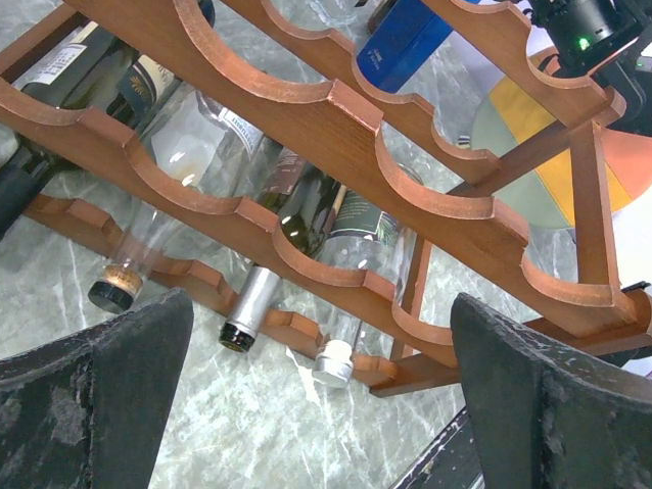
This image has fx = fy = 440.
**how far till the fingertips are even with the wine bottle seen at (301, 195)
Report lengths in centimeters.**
20.3 centimeters

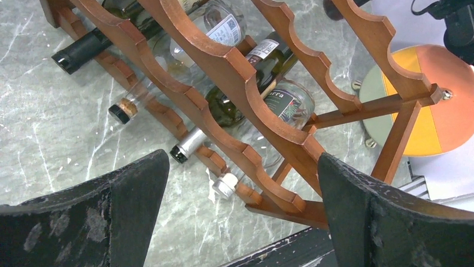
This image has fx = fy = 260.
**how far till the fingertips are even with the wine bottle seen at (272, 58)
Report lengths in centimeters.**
28.4 centimeters

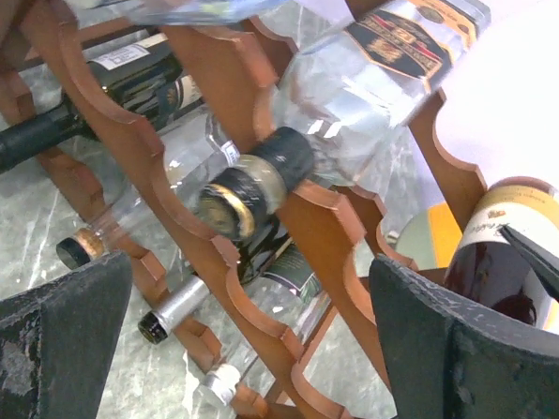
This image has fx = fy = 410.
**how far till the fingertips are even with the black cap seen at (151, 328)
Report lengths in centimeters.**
6.4 centimeters

